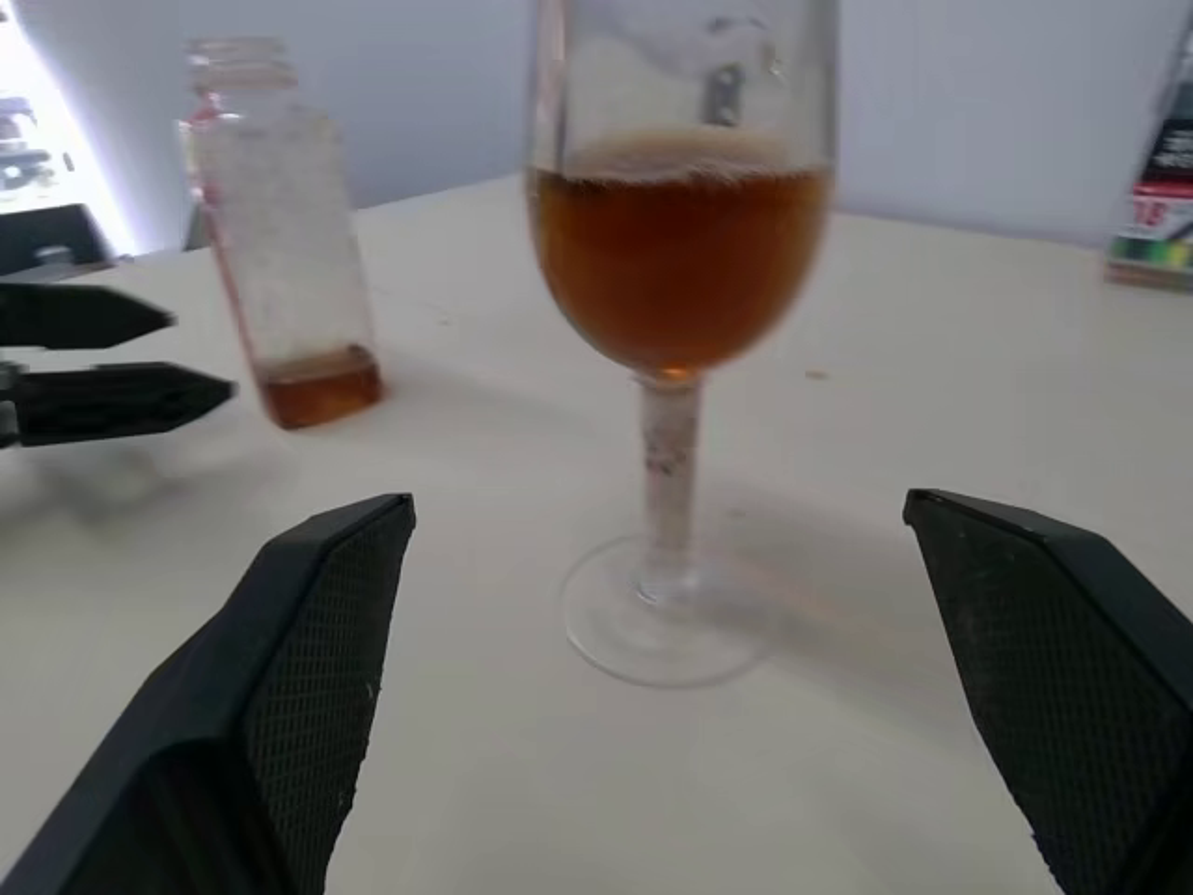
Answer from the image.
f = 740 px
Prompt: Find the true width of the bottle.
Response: About 2.4 in

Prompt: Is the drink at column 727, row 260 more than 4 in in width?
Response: No

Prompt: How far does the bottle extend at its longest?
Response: About 6.3 in

